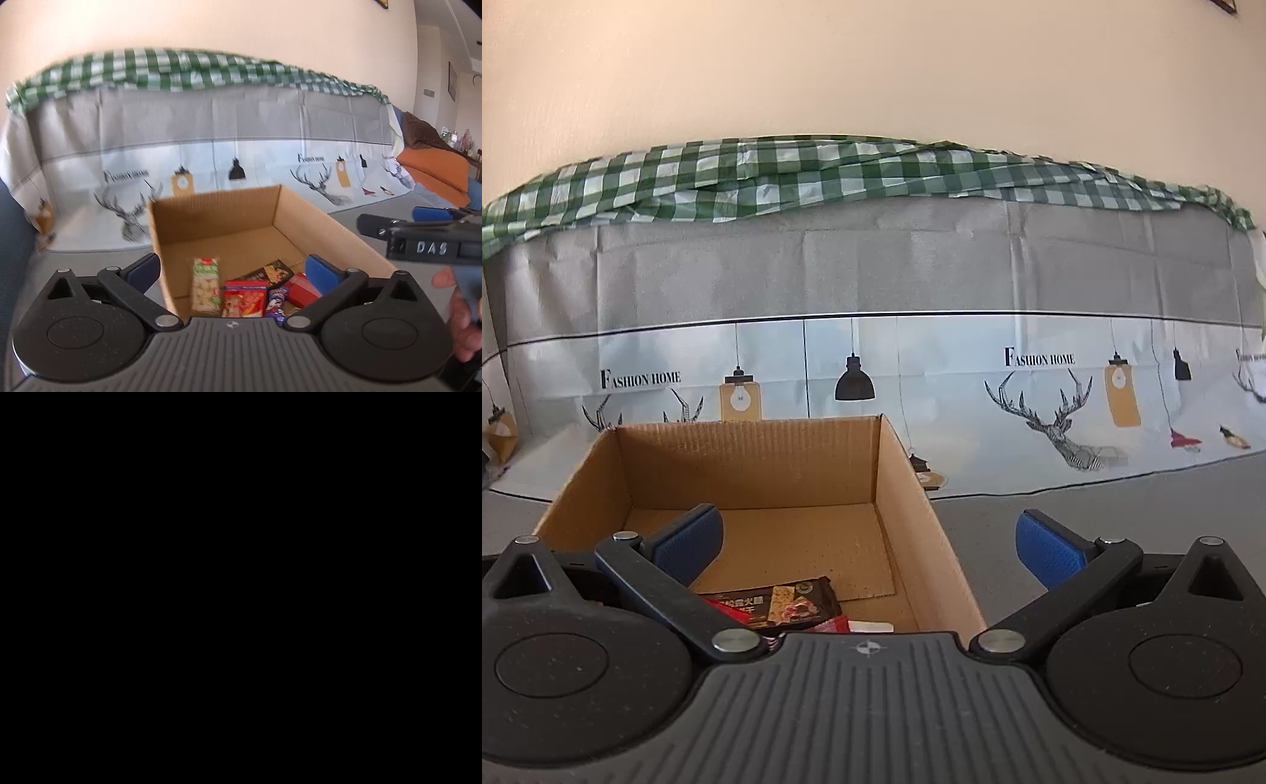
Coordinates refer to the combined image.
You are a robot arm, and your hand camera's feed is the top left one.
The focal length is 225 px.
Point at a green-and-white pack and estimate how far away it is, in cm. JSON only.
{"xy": [205, 283], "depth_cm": 31.0}
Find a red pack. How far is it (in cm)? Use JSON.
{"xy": [246, 297], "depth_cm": 29.7}
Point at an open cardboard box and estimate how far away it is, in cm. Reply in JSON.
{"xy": [319, 223], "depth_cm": 38.2}
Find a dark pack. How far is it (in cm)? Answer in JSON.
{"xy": [276, 271], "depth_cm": 35.9}
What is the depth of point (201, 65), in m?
0.55
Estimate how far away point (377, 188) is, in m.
0.85
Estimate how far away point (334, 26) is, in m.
0.79
